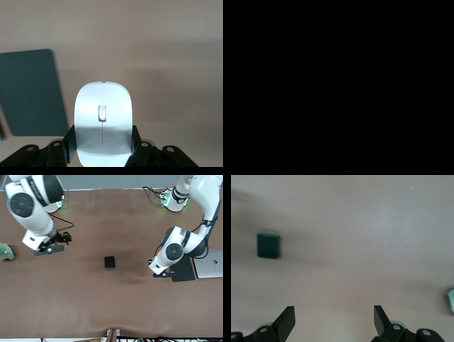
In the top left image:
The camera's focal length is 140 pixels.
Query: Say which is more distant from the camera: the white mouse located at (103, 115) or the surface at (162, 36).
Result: the surface at (162, 36)
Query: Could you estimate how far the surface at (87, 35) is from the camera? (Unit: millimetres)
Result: Roughly 254 millimetres.
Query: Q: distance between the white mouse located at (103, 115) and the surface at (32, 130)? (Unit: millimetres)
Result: That's roughly 294 millimetres.
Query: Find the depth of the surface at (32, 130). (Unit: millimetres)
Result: Roughly 336 millimetres from the viewpoint.
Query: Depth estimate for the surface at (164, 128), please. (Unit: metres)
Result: Close to 0.30 metres.
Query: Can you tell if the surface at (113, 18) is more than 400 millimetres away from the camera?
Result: No
